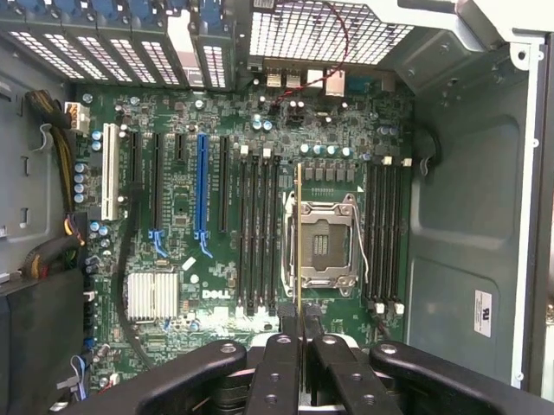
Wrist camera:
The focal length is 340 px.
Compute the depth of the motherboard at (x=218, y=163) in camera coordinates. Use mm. 323 mm
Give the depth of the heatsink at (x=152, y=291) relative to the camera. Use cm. 31.5 cm
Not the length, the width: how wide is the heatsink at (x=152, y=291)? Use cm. 4.5 cm
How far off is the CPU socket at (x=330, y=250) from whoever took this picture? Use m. 0.335 m
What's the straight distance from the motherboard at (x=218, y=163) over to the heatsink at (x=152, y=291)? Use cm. 13.4 cm
